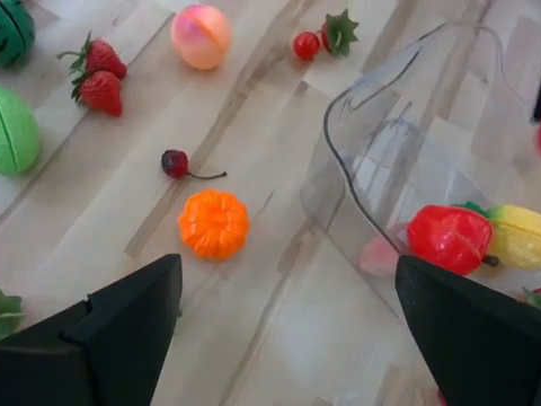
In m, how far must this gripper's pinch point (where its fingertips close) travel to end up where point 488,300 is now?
0.051

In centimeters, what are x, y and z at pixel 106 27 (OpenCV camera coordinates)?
(-15.6, -16.6, 34.0)

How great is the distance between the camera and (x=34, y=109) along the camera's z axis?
300 mm

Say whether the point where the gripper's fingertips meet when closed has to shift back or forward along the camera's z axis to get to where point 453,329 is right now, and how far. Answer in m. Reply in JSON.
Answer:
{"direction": "back", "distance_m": 0.027}

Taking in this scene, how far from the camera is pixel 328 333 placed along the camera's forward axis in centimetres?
28.0

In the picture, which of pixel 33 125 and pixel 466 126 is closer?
pixel 33 125

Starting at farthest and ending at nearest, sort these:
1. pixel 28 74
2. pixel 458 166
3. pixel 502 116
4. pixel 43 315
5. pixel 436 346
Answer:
pixel 502 116
pixel 458 166
pixel 28 74
pixel 43 315
pixel 436 346

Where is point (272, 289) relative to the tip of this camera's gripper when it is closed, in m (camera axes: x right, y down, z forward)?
(-0.005, 0.047, 0.175)

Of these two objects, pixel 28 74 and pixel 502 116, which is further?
pixel 502 116

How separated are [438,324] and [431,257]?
0.654ft

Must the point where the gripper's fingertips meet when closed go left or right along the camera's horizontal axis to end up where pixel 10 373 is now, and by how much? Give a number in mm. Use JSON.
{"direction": "left", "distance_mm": 37}

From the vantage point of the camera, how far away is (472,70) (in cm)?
40.1

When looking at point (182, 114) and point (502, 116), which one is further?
point (502, 116)

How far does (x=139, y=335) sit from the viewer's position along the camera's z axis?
0.247 feet

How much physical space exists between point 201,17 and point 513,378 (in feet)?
1.046

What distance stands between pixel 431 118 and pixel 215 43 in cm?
22.1

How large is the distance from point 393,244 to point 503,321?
22.8cm

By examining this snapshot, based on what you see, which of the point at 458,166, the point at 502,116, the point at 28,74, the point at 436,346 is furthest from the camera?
the point at 502,116

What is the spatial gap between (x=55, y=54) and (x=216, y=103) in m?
0.151

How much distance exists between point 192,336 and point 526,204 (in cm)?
32.8

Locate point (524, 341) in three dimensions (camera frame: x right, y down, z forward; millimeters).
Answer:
(44, 24, 64)

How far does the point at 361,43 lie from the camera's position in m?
0.387

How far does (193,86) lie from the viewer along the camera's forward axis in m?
0.334

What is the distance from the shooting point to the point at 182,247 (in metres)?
0.283

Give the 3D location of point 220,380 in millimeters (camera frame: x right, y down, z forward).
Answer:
(-36, 126, 256)

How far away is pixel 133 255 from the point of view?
274mm

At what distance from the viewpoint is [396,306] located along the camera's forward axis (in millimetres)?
295
